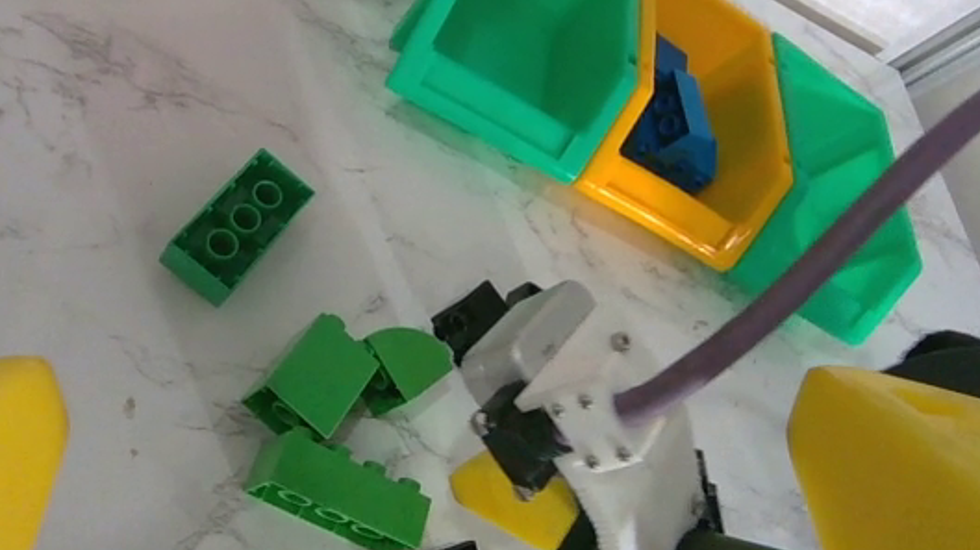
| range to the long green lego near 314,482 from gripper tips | 186 millimeters |
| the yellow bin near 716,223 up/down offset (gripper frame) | down 164 millimeters |
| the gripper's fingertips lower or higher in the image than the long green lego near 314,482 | higher |
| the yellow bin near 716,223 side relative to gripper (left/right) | right |
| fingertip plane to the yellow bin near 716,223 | 295 millimeters |
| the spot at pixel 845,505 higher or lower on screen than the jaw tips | lower |
